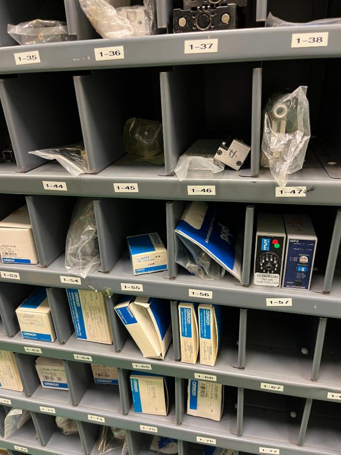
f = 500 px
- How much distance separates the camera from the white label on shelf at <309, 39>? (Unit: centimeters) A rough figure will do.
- Estimated at 62 cm.
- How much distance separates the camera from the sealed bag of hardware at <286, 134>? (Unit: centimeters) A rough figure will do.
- Estimated at 69 cm.
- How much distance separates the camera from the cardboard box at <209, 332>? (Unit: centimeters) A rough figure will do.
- Estimated at 83 cm.
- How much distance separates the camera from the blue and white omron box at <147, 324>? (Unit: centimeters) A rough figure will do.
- Estimated at 86 cm.
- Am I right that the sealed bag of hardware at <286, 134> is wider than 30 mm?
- yes
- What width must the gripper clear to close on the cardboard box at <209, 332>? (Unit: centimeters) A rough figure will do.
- Around 4 cm across.
